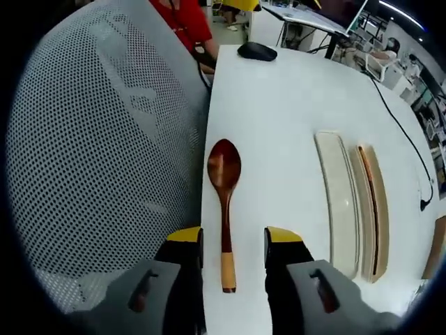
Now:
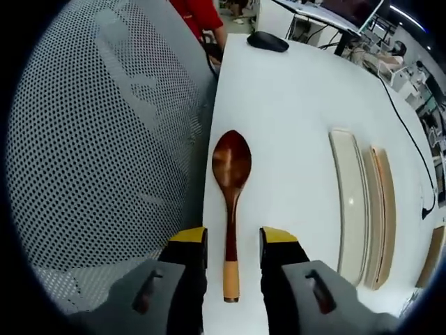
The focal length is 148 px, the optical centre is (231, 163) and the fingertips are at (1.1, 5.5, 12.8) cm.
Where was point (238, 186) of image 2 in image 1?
[230, 187]
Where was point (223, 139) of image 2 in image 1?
[216, 147]
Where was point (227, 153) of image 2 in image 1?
[220, 158]
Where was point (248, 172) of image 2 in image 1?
[238, 174]
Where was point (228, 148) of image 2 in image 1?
[220, 154]
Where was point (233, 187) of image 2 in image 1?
[225, 187]
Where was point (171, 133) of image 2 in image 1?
[170, 142]
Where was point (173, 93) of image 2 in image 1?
[170, 105]
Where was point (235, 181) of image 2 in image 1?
[227, 182]
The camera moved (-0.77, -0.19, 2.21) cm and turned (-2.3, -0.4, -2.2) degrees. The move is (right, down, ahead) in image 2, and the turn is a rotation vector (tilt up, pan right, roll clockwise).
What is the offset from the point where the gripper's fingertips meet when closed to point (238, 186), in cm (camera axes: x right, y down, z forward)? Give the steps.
Same point in image 1: (230, 187)
Lens distortion: small
Corrected for the turn = (230, 187) rotated by (2.3, 0.4, 2.2) degrees = (230, 181)
Parallax in x = 230 - 238 = -8 px, too small to triangulate
Depth by eye ≈ 14.5 cm
Right of the camera = (x - centre x) × depth / focal length = (238 - 231) × 14.5 / 148 = 0.7 cm
Down from the camera = (y - centre y) × depth / focal length = (186 - 163) × 14.5 / 148 = 2.3 cm
From the fingertips = (right, down, depth) - fingertips = (0.7, 2.3, 14.5) - (1.1, 5.5, 12.8) = (-0.4, -3.2, 1.7) cm
Between the fingers? no
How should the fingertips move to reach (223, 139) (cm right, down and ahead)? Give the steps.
Same point in image 1: (216, 147)
Lens distortion: small
Corrected for the turn = (216, 147) rotated by (2.3, 0.4, 2.2) degrees = (218, 140)
Parallax in x = 218 - 223 = -5 px, too small to triangulate
Depth by eye ≈ 15.6 cm
Right of the camera = (x - centre x) × depth / focal length = (223 - 231) × 15.6 / 148 = -0.8 cm
Down from the camera = (y - centre y) × depth / focal length = (139 - 163) × 15.6 / 148 = -2.5 cm
From the fingertips = (right, down, depth) - fingertips = (-0.8, -2.5, 15.6) - (1.1, 5.5, 12.8) = (-1.9, -8.0, 2.8) cm
Between the fingers? no
